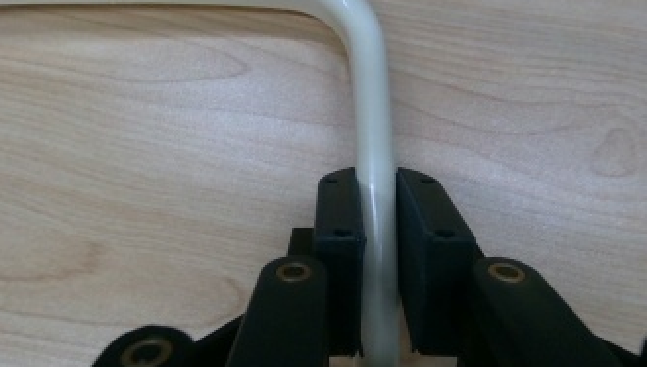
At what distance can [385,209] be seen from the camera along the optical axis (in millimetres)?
89

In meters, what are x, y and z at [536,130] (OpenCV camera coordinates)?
(0.058, -0.015, 0.115)

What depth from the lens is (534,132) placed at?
11.5 cm

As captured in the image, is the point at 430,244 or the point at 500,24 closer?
the point at 430,244

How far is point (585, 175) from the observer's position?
112 millimetres

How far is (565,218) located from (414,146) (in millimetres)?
43

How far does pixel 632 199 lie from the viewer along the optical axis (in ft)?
0.359

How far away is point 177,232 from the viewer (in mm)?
116

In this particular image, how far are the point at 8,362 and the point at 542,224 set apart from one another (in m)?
0.143

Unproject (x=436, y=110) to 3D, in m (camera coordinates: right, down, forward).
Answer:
(0.032, -0.020, 0.119)

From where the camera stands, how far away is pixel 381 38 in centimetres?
9.6

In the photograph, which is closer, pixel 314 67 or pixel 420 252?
pixel 420 252

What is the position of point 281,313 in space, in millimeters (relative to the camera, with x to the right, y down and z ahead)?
(-6, 19, 62)

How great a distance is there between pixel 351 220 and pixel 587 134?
3.07 inches

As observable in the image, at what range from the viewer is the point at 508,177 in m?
0.113

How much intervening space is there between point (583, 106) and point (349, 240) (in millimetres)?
85

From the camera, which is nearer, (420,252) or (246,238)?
(420,252)

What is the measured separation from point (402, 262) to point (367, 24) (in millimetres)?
53

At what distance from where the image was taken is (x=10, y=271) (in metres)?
0.117

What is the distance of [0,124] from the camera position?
0.419 feet
